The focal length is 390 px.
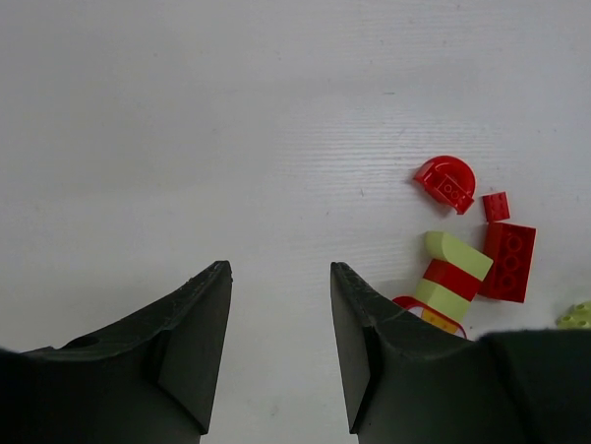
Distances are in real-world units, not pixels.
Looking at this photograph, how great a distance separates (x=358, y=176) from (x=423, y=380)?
28.8cm

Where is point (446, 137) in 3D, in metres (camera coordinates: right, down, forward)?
(0.131, -0.073, 0.334)

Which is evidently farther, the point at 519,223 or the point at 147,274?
the point at 519,223

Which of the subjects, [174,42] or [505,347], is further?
[174,42]

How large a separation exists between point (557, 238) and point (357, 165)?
7.62 inches

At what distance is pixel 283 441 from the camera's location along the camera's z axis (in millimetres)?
323

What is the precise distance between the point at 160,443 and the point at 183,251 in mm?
247

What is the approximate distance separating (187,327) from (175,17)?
0.303 meters

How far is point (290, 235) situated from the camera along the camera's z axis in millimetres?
323

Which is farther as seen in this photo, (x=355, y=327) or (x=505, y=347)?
(x=355, y=327)

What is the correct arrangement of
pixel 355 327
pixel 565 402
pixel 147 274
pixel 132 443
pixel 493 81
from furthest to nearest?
pixel 493 81 > pixel 147 274 > pixel 355 327 > pixel 132 443 > pixel 565 402

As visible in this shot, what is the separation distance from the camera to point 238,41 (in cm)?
31.9

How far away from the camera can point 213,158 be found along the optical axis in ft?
1.040

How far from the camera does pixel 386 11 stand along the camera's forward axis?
32.9 centimetres

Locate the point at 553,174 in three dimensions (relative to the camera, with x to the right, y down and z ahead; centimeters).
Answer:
(23.0, -4.2, 34.3)

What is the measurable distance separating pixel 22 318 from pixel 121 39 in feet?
0.783

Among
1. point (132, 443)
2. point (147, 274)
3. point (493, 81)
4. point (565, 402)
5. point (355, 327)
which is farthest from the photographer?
point (493, 81)

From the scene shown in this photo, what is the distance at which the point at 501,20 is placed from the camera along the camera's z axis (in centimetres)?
33.8

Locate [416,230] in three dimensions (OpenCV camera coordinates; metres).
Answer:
(0.104, 0.008, 0.332)

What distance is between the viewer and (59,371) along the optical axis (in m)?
0.044

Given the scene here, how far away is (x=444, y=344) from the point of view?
0.071 meters

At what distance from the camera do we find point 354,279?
0.394 feet

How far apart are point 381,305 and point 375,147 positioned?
0.823 feet
